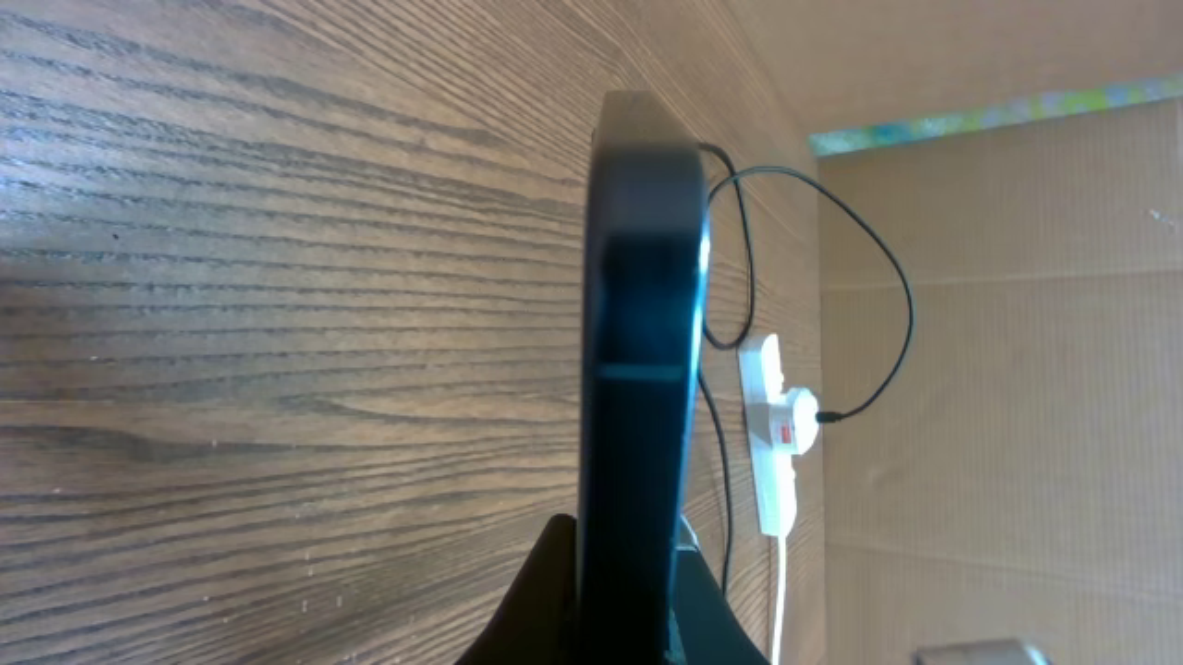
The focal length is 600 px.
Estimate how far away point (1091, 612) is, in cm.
75.9
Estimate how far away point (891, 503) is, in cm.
89.2
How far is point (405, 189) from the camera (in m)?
0.231
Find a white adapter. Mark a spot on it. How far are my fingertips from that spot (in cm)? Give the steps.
Where the fingertips would meet: at (586, 546), depth ~ 9.5 cm
White adapter: at (782, 412), depth ~ 55.9 cm
Forward = object depth - fingertip depth = 55.9 - 9.5 = 46.4 cm
Right of the fingertips ~ 17.8 cm
Down from the fingertips ~ 4.0 cm
Straight-line distance = sqrt(forward**2 + right**2 + down**2) = sqrt(46.4**2 + 17.8**2 + 4.0**2) = 49.9 cm
